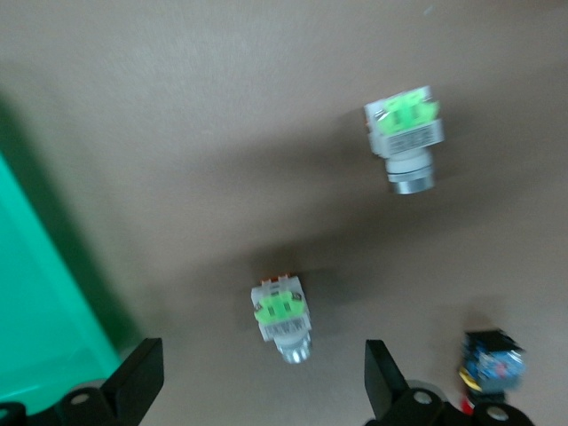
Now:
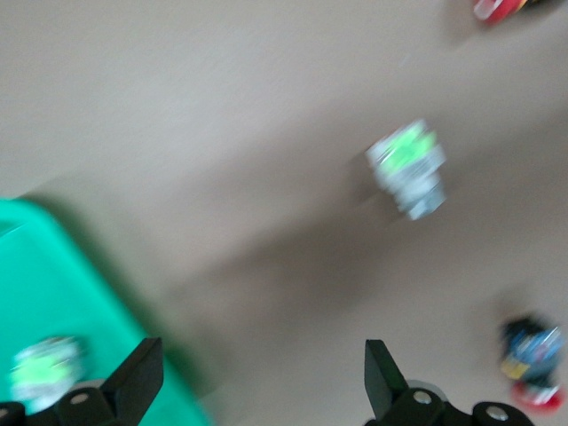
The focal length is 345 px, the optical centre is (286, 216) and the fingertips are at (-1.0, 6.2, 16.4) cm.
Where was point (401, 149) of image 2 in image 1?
[400, 112]
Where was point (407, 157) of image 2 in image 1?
[407, 122]
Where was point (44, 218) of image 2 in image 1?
out of view
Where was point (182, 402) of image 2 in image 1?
[100, 352]
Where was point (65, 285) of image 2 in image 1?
out of view
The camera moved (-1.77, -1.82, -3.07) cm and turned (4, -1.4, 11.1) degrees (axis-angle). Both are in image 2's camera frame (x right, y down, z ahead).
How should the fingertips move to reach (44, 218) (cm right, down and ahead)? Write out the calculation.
In image 1: out of view, so can't triangulate
Depth by eye ≈ 23.9 cm
Right of the camera ≈ -17.0 cm
Down from the camera ≈ 0.1 cm
Offset = (right, down, depth) − fingertips = (-17.0, 0.1, 23.9) − (-1.0, 6.2, 16.4) = (-16.0, -6.1, 7.5) cm
Would the fingertips close on that exact spot? no
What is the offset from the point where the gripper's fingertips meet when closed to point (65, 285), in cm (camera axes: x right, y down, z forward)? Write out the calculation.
In image 1: out of view, so can't triangulate
Depth by eye ≈ 27.0 cm
Right of the camera ≈ -17.5 cm
Down from the camera ≈ 5.4 cm
Offset = (right, down, depth) − fingertips = (-17.5, 5.4, 27.0) − (-1.0, 6.2, 16.4) = (-16.5, -0.8, 10.6) cm
Would the fingertips close on that exact spot? no
